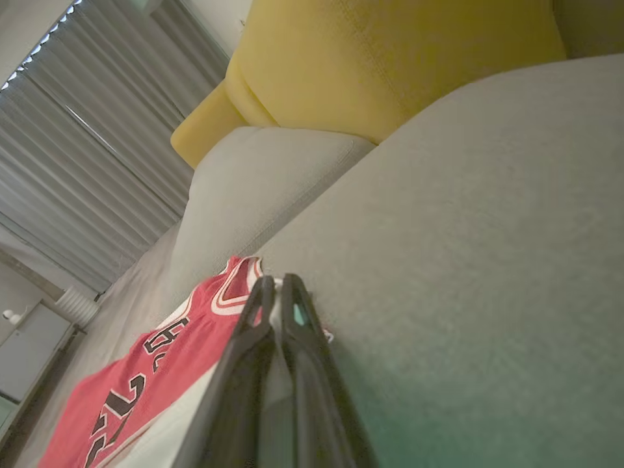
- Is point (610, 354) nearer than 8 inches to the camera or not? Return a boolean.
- True
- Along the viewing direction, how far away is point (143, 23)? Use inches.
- ~117.5 inches.
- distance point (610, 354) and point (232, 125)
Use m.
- ~2.788 meters.
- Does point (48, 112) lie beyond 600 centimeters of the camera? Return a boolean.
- False
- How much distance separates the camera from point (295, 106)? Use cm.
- ~99.5 centimeters.
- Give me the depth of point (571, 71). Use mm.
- ~285 millimeters.
